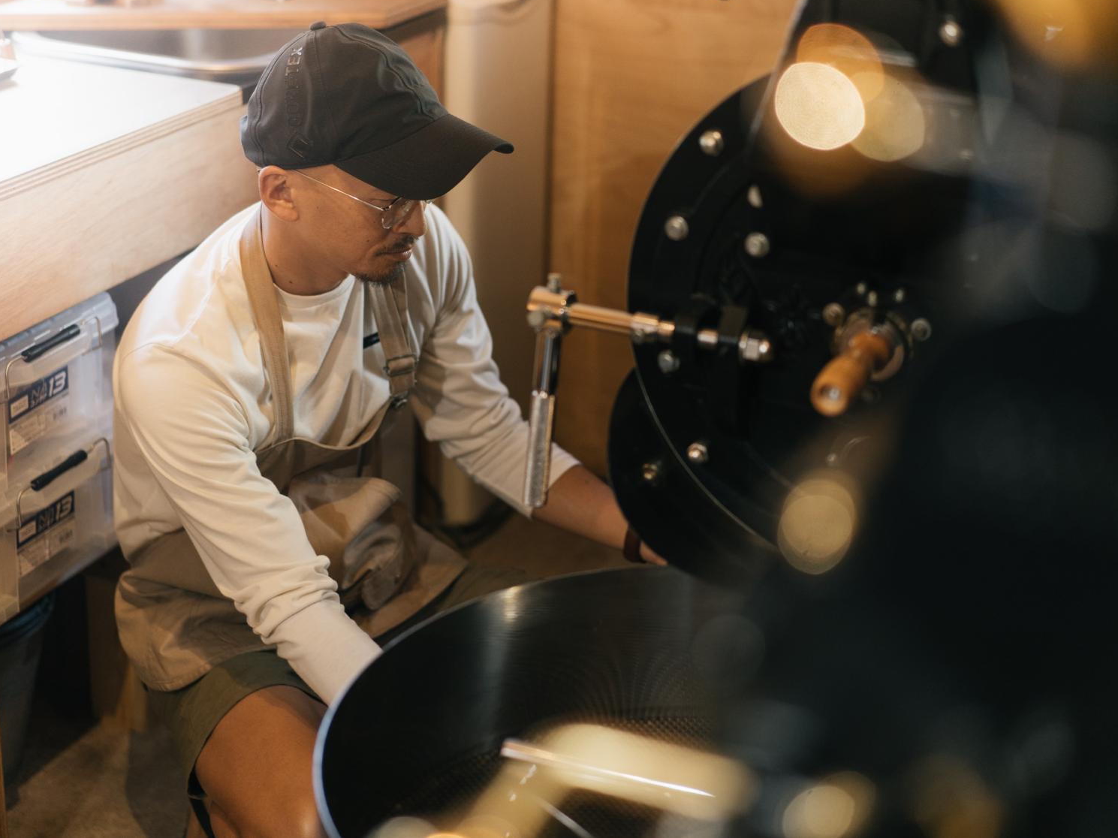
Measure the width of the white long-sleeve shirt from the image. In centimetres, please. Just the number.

44

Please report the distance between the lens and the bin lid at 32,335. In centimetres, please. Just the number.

229

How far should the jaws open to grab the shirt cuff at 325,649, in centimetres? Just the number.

9

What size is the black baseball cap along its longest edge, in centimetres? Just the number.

25

